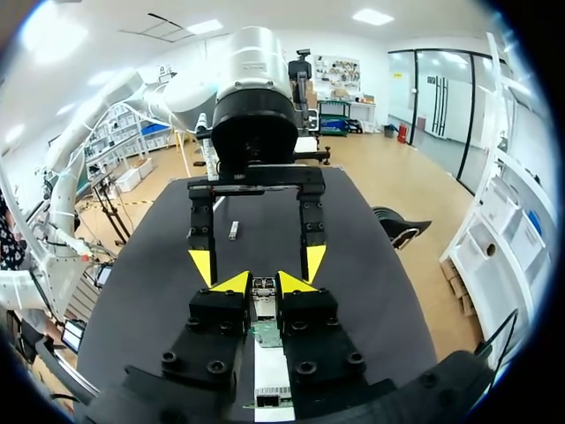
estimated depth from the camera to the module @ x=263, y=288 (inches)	4.1
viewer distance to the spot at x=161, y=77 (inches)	110.5
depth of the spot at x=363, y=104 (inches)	128.6
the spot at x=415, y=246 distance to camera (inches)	45.3
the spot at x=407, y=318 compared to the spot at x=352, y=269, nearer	spot at x=407, y=318
